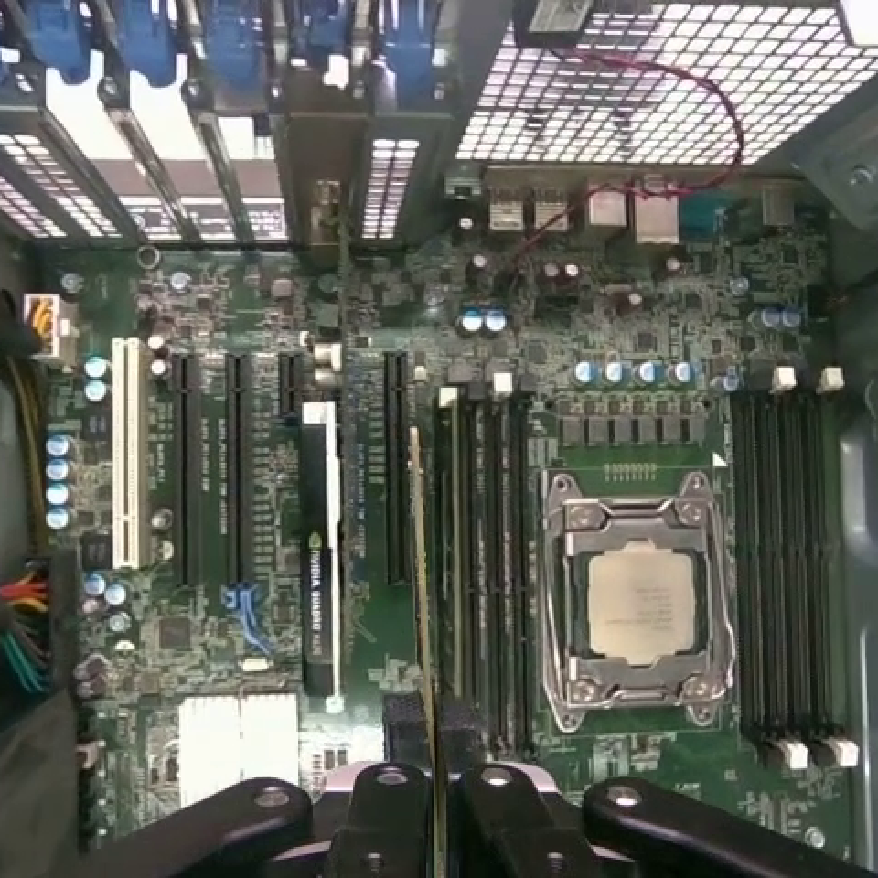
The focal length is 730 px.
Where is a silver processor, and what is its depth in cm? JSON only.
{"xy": [635, 604], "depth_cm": 28.5}
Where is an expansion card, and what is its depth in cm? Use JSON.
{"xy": [321, 547], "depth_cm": 21.6}
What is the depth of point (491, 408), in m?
0.29
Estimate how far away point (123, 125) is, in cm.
18.8
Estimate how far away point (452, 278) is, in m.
0.29
